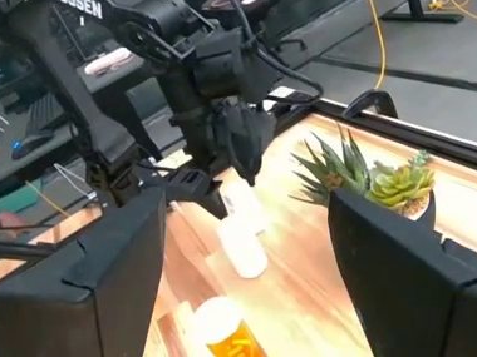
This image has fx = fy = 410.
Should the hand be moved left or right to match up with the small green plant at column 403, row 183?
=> Right.
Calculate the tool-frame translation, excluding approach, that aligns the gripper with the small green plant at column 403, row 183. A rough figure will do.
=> Right 7 in and down 5 in.
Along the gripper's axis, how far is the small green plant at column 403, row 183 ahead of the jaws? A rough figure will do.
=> 10 in.
